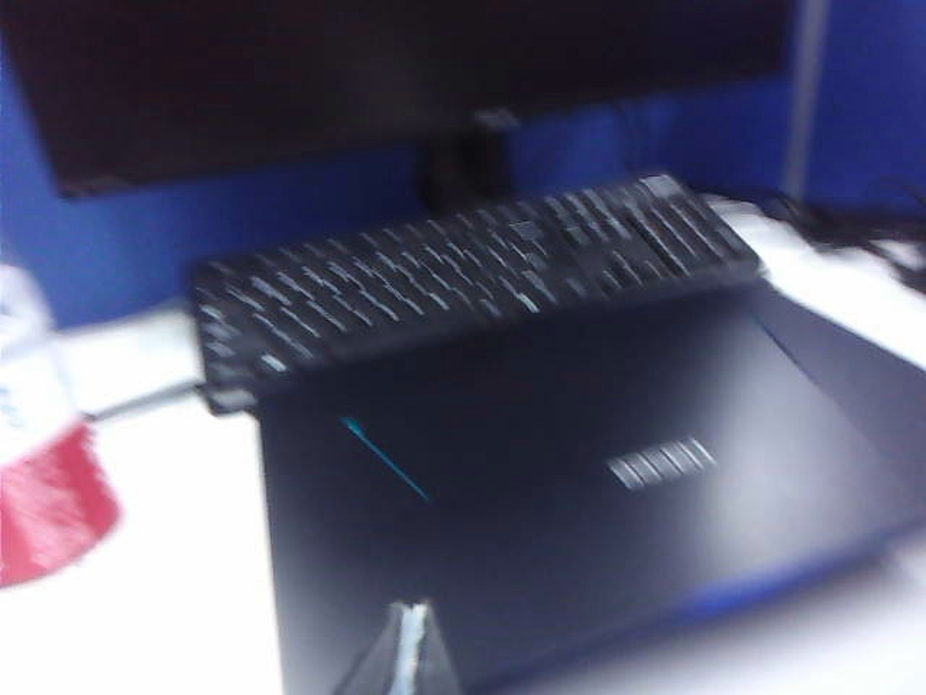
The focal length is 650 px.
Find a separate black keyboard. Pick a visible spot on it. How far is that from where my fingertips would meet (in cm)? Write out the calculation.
Where the fingertips would meet: pixel (411, 612), depth ≈ 9.5 cm
Separate black keyboard: pixel (291, 310), depth ≈ 47.3 cm
Ahead = object depth − fingertip depth = 47.3 − 9.5 = 37.8 cm
Right of the fingertips ≈ -12.3 cm
Down from the fingertips ≈ -6.6 cm
Distance = √(ahead² + right² + down²) = √(37.8² + (-12.3)² + (-6.6)²) = 40.3 cm
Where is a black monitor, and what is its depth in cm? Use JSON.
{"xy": [146, 90], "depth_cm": 41.1}
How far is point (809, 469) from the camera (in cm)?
29.8
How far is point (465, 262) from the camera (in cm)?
51.9
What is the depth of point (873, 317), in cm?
46.7
